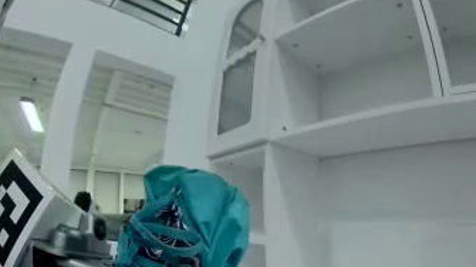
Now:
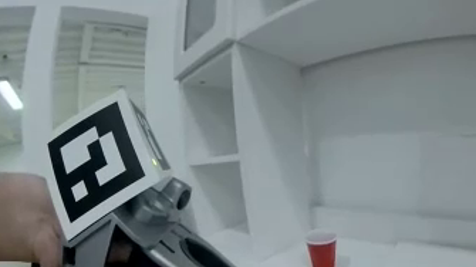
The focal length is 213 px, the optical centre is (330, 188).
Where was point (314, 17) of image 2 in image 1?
[337, 131]
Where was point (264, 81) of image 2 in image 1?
[290, 174]
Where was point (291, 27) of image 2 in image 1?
[317, 136]
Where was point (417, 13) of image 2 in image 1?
[420, 129]
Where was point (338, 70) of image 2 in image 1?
[351, 163]
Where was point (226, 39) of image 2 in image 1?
[261, 138]
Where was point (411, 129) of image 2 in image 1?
[413, 219]
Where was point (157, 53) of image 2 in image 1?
[181, 114]
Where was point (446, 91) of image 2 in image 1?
[443, 187]
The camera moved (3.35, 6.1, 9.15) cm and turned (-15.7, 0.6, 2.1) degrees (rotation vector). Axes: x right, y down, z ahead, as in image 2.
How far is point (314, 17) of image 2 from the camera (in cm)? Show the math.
Match in image 1: (337, 131)
Lens distortion: too large to triangulate
Estimated depth: about 33.0 cm
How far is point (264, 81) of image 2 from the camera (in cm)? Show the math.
Match in image 1: (290, 174)
Lens distortion: too large to triangulate
Estimated depth: about 46.4 cm
